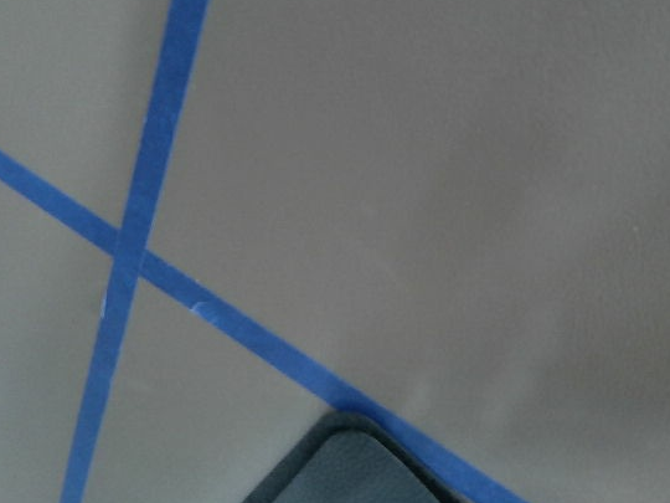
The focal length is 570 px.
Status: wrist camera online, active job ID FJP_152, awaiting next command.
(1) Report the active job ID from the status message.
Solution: FJP_152
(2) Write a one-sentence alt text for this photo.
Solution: Two strips of blue tape cross on a plain grey-brown surface, with a dark rounded corner of an object at the bottom edge.
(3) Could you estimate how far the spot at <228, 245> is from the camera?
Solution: 6.4 inches
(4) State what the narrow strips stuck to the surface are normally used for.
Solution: Tape like this is normally used for marking out areas or masking surfaces.
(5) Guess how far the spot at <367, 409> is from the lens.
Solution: 6.3 inches
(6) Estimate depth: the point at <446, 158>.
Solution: 5.0 inches
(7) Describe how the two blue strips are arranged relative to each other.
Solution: Crossing each other
